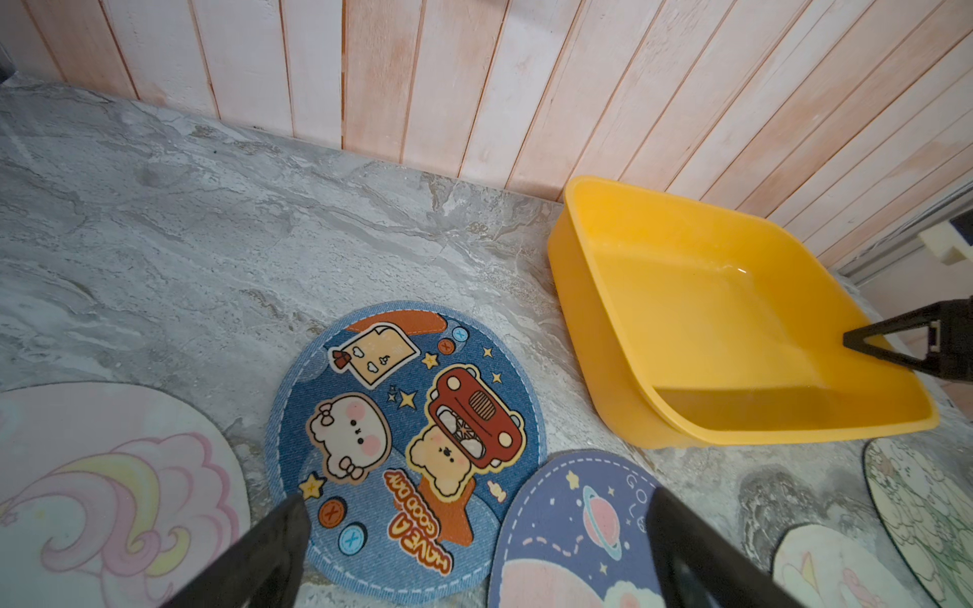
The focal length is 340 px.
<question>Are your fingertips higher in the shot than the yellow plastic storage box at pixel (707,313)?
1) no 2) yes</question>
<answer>1) no</answer>
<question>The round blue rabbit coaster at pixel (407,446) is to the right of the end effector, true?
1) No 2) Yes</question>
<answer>1) No</answer>
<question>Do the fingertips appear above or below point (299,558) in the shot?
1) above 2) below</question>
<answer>1) above</answer>
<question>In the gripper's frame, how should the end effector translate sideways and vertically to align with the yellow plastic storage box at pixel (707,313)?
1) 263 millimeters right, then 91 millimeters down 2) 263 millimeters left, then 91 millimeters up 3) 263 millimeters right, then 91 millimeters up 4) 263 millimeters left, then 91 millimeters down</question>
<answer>1) 263 millimeters right, then 91 millimeters down</answer>
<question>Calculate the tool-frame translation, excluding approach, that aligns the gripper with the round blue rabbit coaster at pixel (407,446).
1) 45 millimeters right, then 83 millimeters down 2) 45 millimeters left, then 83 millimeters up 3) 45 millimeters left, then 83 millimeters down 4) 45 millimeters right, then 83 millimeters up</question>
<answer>3) 45 millimeters left, then 83 millimeters down</answer>
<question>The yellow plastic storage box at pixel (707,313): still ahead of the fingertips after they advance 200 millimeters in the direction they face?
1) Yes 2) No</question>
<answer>1) Yes</answer>
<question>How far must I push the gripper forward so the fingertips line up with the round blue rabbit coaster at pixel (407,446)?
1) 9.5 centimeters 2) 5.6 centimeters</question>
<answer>1) 9.5 centimeters</answer>
